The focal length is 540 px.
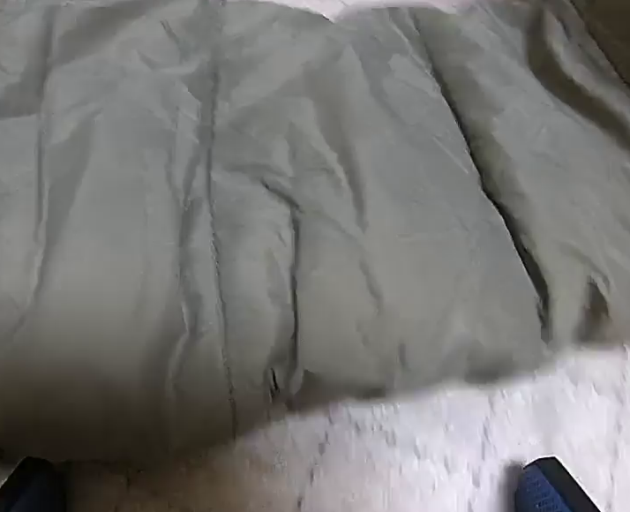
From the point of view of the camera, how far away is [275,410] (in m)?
0.098

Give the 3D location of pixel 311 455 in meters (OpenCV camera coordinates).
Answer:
(-0.001, 0.035, 0.091)

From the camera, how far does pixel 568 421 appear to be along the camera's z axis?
94 millimetres

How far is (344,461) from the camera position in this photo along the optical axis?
90mm

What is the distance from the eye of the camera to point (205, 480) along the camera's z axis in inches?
3.50

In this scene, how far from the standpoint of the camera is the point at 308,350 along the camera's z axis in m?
0.096

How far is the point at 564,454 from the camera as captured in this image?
0.091 metres

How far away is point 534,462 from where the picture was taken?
8.4 centimetres

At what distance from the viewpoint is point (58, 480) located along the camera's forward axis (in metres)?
0.087

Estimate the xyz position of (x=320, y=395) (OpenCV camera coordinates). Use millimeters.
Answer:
(1, 26, 99)

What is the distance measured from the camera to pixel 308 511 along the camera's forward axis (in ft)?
0.276

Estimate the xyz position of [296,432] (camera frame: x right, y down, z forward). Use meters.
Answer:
(-0.003, 0.032, 0.094)
